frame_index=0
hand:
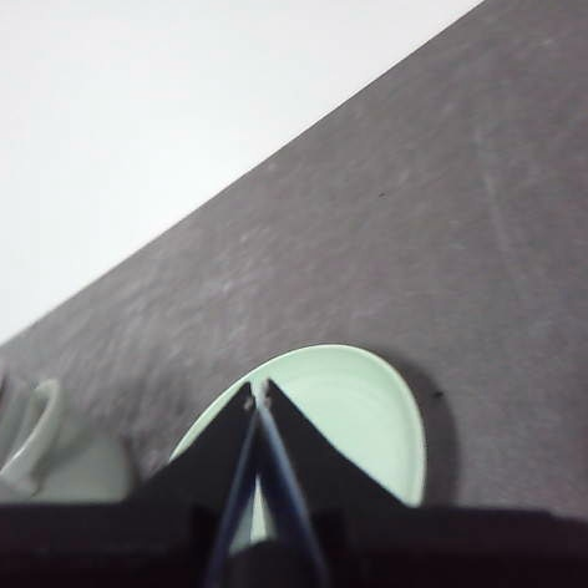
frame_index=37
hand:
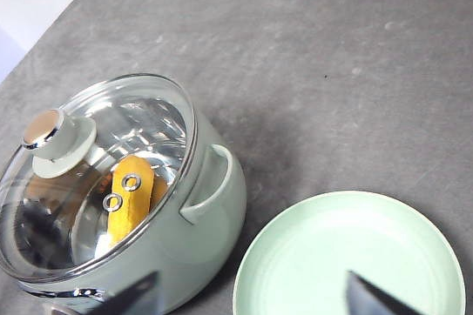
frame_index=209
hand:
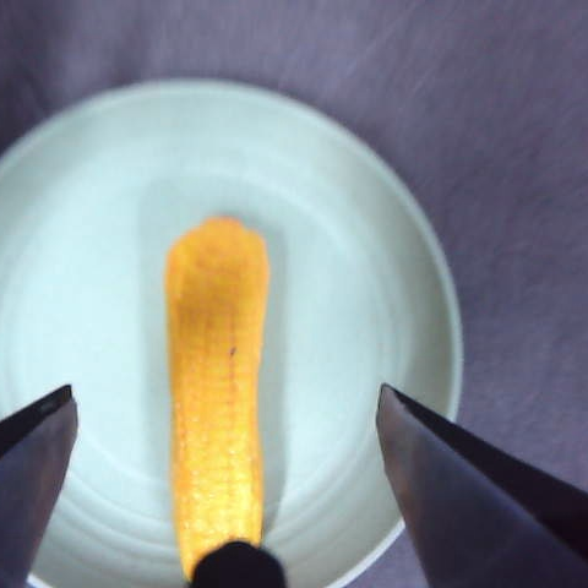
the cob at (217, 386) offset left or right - left by 4 millimetres
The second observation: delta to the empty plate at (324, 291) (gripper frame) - right by 67 millimetres / down by 140 millimetres / forward by 203 millimetres
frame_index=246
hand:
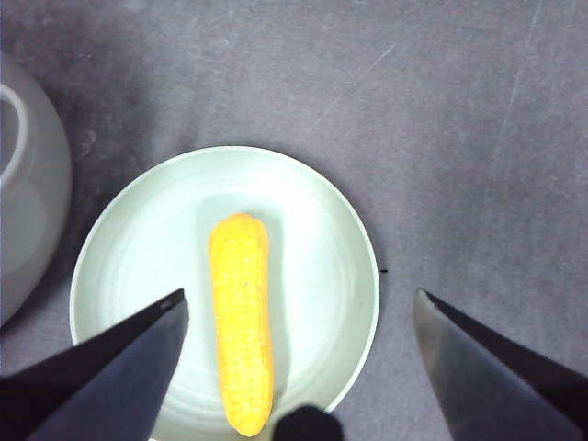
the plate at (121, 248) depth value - 296 millimetres
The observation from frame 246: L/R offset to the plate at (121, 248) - left by 128 millimetres
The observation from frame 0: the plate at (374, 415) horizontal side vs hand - right
